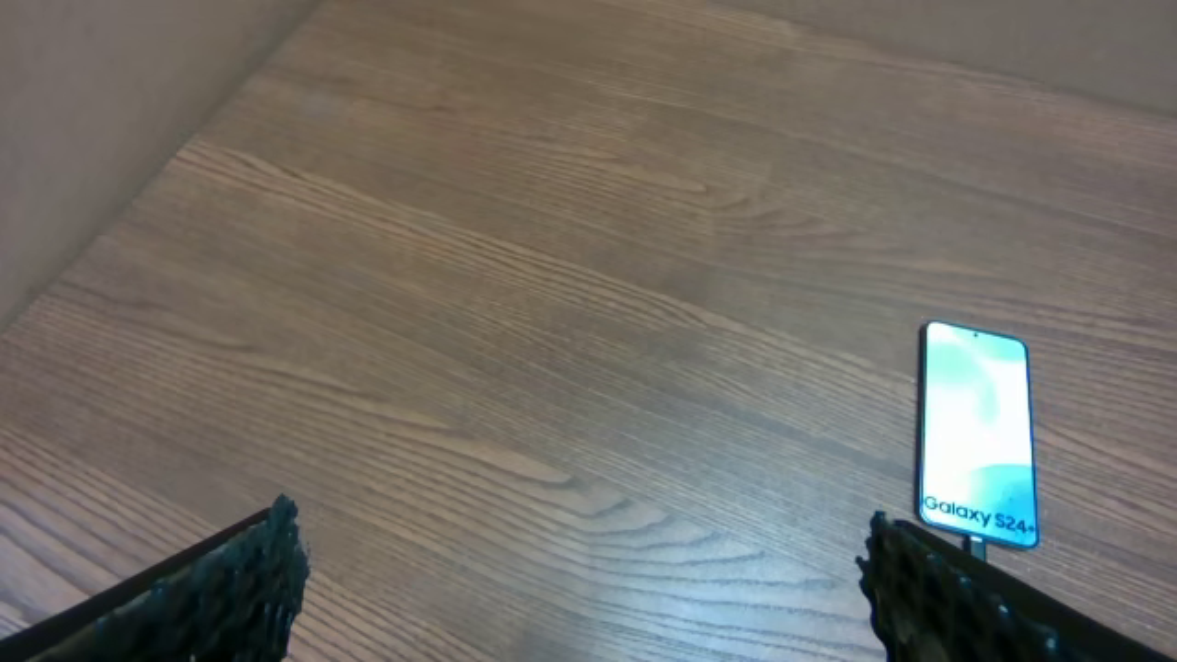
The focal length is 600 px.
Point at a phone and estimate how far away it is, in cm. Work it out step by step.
Pixel: (979, 480)
Opposite edges: (919, 433), (1031, 435)
Apparent size = sqrt((1031 - 919)^2 + (435 - 433)^2) = 112 px
True size ≈ 7.9 cm
Depth = focal length * true size / apparent size = 600 * 7.9 / 112 = 42.3 cm
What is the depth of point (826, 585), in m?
0.380
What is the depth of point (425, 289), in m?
0.482
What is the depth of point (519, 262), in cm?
49.4
